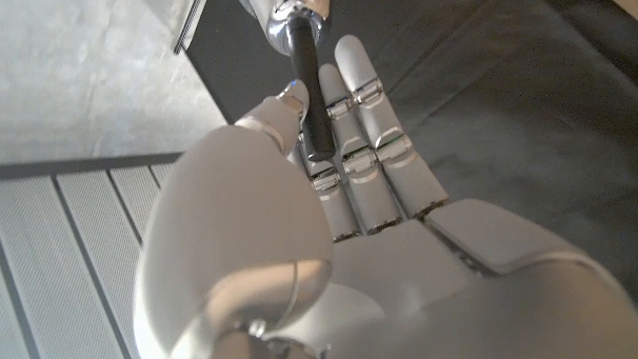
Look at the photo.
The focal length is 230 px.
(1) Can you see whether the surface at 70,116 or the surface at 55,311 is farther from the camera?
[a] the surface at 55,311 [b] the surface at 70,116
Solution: [b]
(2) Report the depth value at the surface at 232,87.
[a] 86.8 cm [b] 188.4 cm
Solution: [a]
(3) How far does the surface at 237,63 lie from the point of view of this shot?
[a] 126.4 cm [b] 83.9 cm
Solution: [b]
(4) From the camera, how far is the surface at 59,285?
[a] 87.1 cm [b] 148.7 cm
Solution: [a]
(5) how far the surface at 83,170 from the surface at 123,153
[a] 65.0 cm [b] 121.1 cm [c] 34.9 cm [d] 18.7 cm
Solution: [d]
